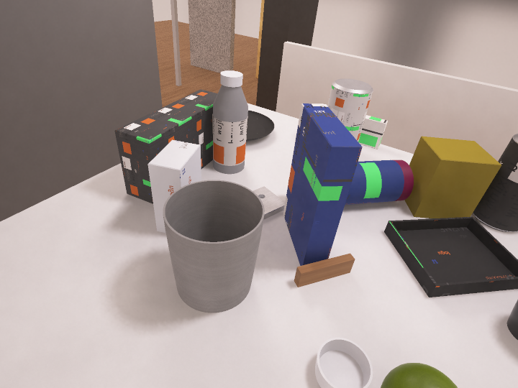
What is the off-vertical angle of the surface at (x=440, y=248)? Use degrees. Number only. 90
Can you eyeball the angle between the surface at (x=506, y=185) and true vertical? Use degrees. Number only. 0
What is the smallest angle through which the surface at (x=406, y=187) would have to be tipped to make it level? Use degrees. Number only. 74
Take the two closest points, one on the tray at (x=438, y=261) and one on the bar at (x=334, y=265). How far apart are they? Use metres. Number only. 0.073
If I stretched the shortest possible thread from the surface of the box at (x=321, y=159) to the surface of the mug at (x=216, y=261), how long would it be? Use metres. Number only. 0.052
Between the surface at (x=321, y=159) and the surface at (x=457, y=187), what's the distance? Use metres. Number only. 0.241
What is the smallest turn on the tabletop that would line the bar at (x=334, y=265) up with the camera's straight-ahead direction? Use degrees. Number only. 65
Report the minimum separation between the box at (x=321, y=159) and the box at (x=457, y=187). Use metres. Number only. 0.156
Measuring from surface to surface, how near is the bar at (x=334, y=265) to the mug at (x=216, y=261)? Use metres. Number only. 0.044
